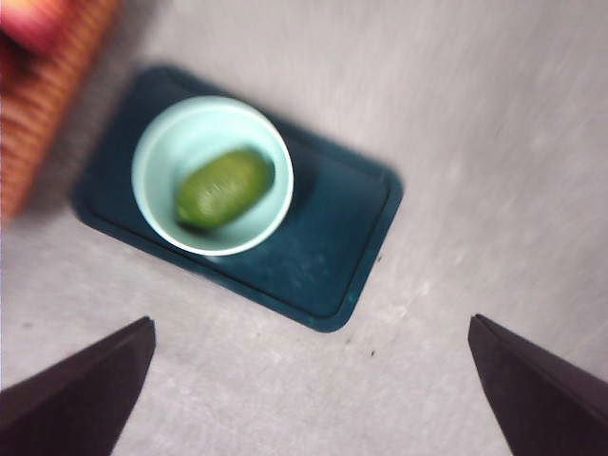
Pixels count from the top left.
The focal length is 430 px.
Test: the avocado width greater than 0.79 in? Answer in JSON.
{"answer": true}

How long is the avocado physically (inches)? Roughly is fine. Answer in JSON.
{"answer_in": 3}

The avocado is how far from the camera (inches)? Roughly is fine. Answer in JSON.
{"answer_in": 13}

